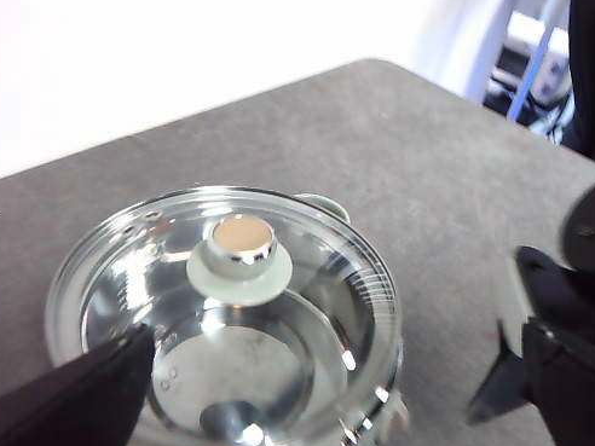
> What's the spacing between the jaw tips and the lid at (126, 301)?
roughly 335 mm
